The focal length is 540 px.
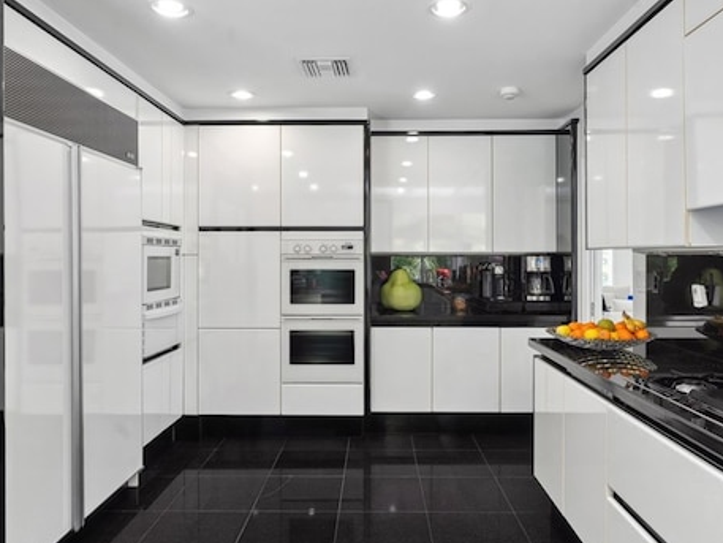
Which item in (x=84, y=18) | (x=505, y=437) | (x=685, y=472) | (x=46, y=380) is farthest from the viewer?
(x=505, y=437)

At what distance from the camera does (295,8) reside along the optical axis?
2417 millimetres

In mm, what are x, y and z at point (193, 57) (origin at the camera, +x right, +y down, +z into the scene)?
(-937, -1196, 3029)

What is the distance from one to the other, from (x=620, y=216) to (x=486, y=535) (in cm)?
164

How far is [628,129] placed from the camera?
236 cm

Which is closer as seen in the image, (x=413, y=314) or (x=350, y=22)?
(x=350, y=22)

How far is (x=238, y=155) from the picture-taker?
4.06 m

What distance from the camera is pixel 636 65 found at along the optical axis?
2.29 m

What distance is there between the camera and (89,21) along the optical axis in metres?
2.57

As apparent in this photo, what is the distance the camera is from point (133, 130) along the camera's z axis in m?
3.22

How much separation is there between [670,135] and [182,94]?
3.01 m

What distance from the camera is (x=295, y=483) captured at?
3202mm

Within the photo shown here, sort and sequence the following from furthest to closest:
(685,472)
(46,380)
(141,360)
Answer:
1. (141,360)
2. (46,380)
3. (685,472)

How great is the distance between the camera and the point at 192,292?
4.04 m

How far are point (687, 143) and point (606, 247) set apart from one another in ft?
2.68

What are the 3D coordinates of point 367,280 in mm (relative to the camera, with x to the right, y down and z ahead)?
(51, 72, 4063)

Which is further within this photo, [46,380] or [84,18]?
[84,18]

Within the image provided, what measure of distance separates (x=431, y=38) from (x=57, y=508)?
272 cm

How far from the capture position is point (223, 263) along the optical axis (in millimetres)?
4063

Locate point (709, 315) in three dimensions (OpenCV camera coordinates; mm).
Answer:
(1490, 190, 2260)

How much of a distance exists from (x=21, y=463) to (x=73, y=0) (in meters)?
1.91

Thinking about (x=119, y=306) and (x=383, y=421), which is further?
(x=383, y=421)

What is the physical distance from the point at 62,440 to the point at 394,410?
8.03ft
